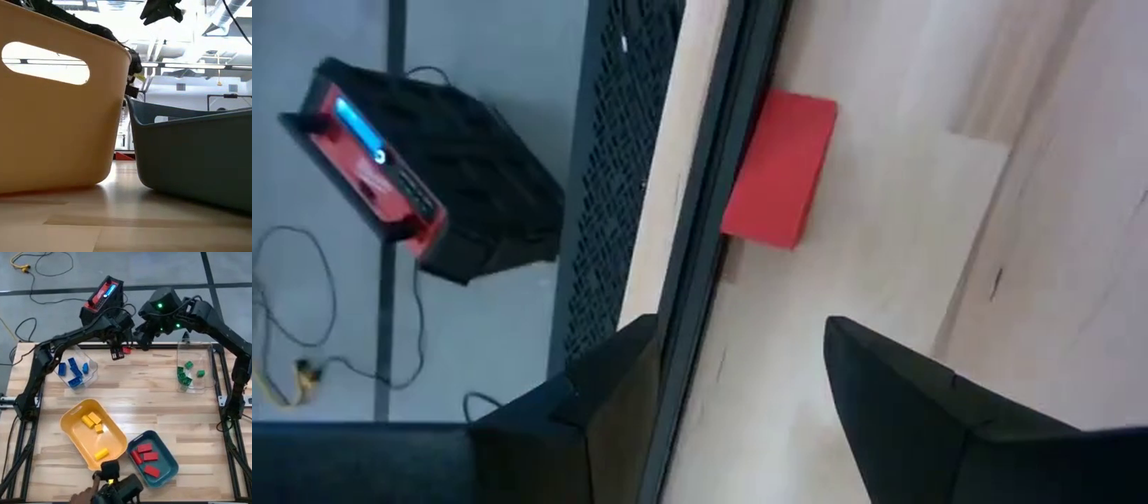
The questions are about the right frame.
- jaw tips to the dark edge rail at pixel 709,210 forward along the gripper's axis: 9.1 cm
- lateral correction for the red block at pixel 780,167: right
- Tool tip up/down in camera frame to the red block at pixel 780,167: up
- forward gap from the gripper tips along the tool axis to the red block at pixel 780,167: 8.7 cm
